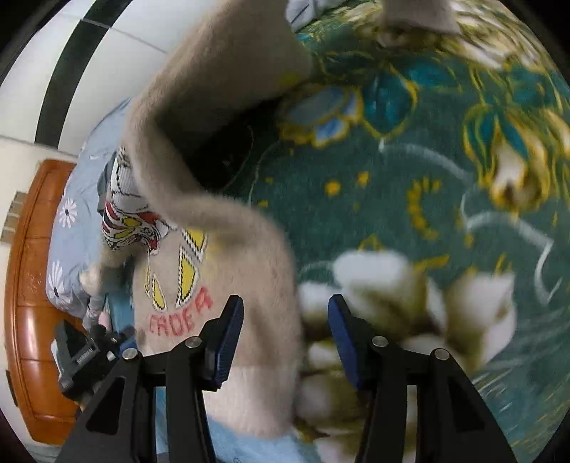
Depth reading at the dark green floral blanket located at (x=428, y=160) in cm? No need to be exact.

9 cm

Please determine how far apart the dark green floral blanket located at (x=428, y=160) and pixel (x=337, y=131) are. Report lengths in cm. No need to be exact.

6 cm

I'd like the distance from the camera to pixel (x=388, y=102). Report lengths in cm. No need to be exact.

11 cm

